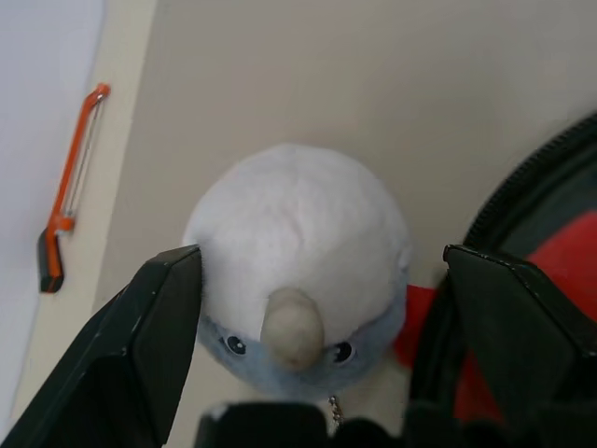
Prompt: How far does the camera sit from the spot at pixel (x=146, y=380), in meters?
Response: 0.063

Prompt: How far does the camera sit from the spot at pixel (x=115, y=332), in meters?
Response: 0.062

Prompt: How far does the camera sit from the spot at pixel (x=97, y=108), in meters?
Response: 0.405

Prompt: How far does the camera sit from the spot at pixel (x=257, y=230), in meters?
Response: 0.093

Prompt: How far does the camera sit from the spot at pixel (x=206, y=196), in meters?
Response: 0.111

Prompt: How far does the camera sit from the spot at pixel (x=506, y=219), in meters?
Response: 0.105

